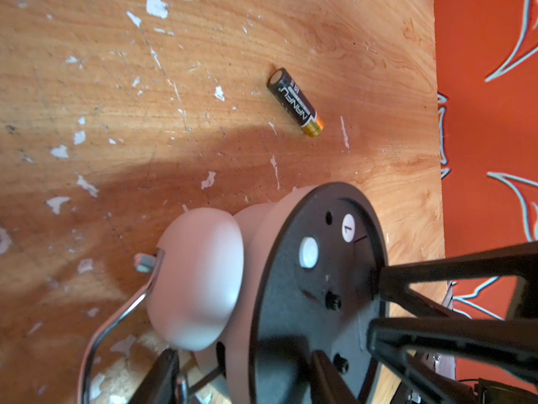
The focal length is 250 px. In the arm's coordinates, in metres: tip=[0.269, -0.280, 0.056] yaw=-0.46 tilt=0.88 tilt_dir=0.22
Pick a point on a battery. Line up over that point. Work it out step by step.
Battery: at (282, 86)
Going straight down, the gripper lands at: (251, 363)
Offset right in the image ≈ 0.052 m
Offset up in the image ≈ 0.127 m
Image right, in the arm's axes = (cos(yaw), sin(yaw)) = (cos(-0.46), sin(-0.46)) = (0.896, -0.444)
Image up, in the arm's axes = (-sin(yaw), cos(yaw)) = (0.444, 0.896)
Move = offset right × image right + offset up × image up = 0.052 × (0.896, -0.444) + 0.127 × (0.444, 0.896) = (0.103, 0.091) m
Target = tip + move = (0.269, -0.280) + (0.103, 0.091) = (0.372, -0.189) m
Distance to move = √(0.103² + 0.091²) = 0.137 m
Lined up already (within 0.02 m)? 0.137 ≥ 0.02, so no
